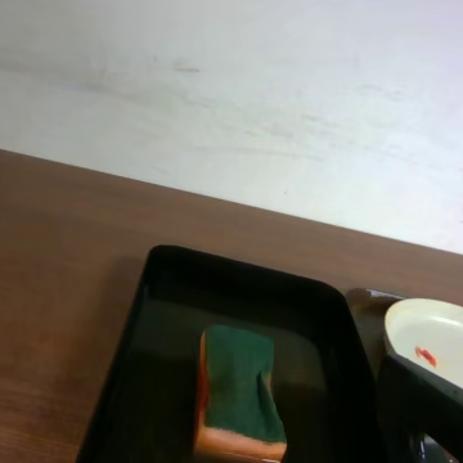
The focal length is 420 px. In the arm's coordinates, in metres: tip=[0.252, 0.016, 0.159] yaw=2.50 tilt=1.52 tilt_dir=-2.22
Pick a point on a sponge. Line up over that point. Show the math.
Sponge: pixel (241, 394)
Spot straight below the gripper: below the picture
Gap right in the picture ≈ 0.077 m
Gap up in the picture ≈ 0.125 m
Picture right, in the arm's axes = (cos(yaw), sin(yaw)) = (cos(2.50), sin(2.50)) = (-0.801, 0.598)
Picture up, in the arm's axes = (-sin(yaw), cos(yaw)) = (-0.598, -0.801)
Move = gap right × picture right + gap up × picture up = 0.077 × (-0.801, 0.598) + 0.125 × (-0.598, -0.801) = (-0.136, -0.054) m
New position = tip + move = (0.252, 0.016) + (-0.136, -0.054) = (0.116, -0.038) m
Distance to move = √((-0.136)² + (-0.054)²) = 0.146 m
Lined up already (within 0.02 m)? 0.146 ≥ 0.02, so no
